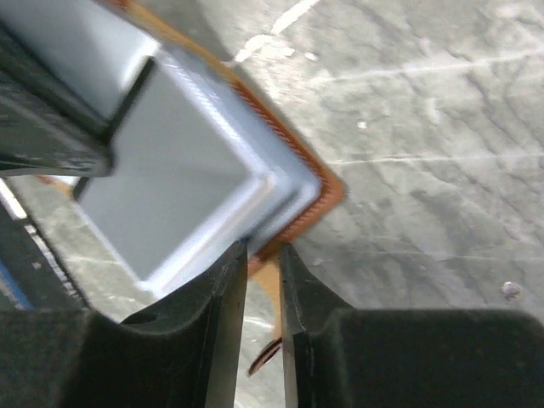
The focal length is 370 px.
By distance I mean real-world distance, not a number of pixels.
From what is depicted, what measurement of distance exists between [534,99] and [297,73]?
0.235 ft

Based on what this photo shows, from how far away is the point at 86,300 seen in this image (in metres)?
0.238

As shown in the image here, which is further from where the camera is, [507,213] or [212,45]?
[212,45]

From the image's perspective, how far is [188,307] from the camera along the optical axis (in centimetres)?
8.1

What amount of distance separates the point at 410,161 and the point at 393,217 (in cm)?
2.1

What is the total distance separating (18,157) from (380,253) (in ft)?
0.464

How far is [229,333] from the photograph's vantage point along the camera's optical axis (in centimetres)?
9.3

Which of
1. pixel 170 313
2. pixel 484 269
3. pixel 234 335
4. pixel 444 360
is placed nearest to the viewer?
pixel 444 360

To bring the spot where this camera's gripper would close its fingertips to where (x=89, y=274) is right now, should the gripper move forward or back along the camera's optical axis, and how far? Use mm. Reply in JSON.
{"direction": "forward", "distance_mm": 76}

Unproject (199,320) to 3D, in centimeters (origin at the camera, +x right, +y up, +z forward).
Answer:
(-1.4, -2.2, 7.0)

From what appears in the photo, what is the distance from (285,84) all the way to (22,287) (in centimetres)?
24.9

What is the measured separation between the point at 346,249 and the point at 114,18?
0.117 meters

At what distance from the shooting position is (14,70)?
0.123m

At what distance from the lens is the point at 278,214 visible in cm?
13.9

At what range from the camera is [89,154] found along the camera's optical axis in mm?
143

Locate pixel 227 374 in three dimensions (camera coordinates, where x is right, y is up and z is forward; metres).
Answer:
(-0.011, -0.042, 0.092)

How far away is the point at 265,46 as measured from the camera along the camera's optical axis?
0.129 m

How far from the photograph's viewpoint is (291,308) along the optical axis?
0.080 metres

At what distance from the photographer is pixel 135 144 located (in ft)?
0.469

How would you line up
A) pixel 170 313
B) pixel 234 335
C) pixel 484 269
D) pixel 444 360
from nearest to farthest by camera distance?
1. pixel 444 360
2. pixel 170 313
3. pixel 234 335
4. pixel 484 269

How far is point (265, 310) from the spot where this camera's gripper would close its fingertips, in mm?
41

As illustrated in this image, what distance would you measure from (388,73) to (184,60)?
6.8cm

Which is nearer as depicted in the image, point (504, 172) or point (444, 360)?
point (444, 360)

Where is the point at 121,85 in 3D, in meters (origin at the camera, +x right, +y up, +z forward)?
(-0.055, 0.043, 0.134)

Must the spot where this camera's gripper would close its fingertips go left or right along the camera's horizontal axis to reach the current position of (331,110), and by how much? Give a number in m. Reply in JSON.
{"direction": "right", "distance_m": 0.025}

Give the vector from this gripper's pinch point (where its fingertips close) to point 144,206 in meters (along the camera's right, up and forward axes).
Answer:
(-0.050, 0.017, 0.006)
